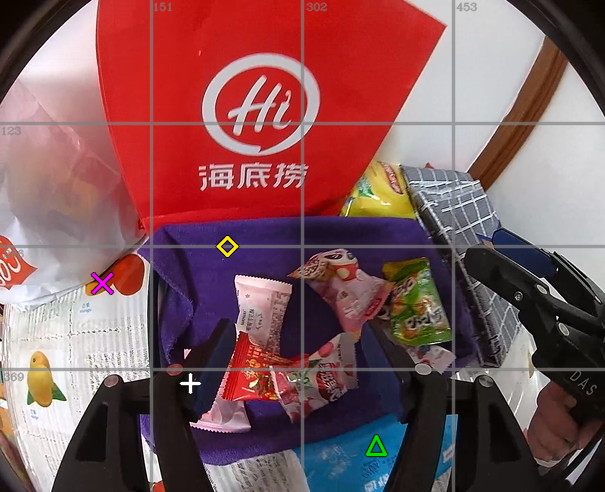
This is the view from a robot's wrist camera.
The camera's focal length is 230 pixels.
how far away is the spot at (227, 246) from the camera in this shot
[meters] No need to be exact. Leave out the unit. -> 0.23
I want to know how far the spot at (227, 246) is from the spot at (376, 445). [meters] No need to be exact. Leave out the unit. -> 0.23
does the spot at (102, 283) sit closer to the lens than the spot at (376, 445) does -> no
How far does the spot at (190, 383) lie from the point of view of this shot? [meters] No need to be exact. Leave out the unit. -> 0.06
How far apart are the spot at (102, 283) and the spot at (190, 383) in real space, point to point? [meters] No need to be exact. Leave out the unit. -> 0.22
